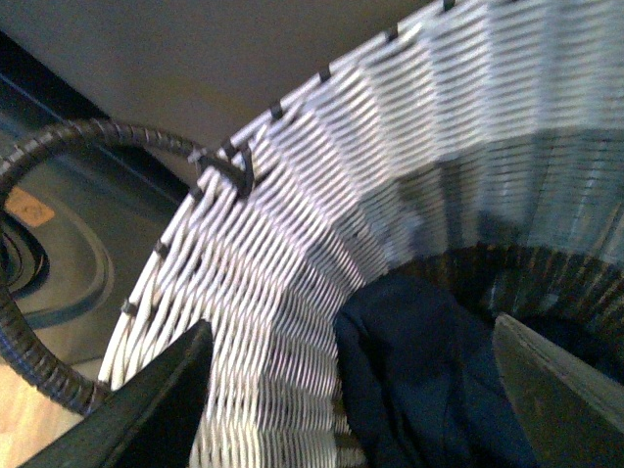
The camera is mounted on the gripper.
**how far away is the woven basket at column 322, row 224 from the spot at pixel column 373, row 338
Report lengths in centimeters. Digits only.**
13.4

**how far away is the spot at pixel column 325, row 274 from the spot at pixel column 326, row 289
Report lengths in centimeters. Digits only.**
1.7

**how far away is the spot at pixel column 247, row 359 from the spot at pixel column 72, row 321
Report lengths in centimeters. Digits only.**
43.7

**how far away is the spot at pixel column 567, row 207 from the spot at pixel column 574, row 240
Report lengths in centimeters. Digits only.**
4.7

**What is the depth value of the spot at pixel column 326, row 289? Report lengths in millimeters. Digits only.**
349

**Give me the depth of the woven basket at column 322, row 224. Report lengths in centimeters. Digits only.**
30.6

